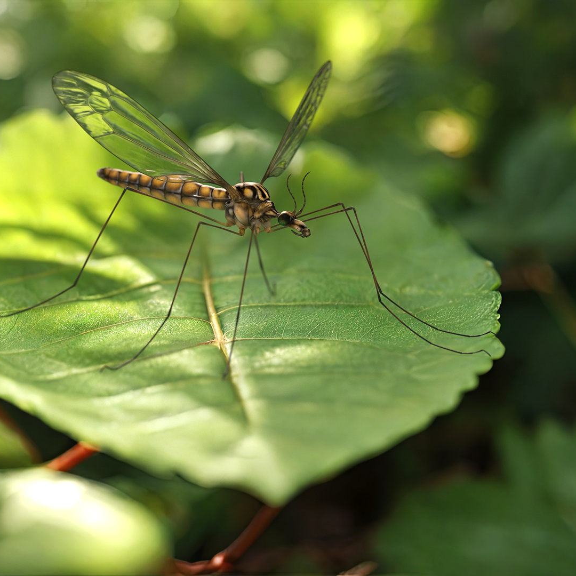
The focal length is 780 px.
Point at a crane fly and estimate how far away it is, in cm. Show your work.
Location: (200, 181)
Opposite edges: (52, 86), (490, 332)
Apparent size = √((490 − 52)² + (332 − 86)²) = 502 px
Real size ≈ 4.8 cm
Depth = focal length × real size ÷ apparent size = 780 × 4.8 ÷ 502 = 7.5 cm
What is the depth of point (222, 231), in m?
0.075
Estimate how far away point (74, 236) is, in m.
0.066
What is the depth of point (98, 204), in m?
0.072
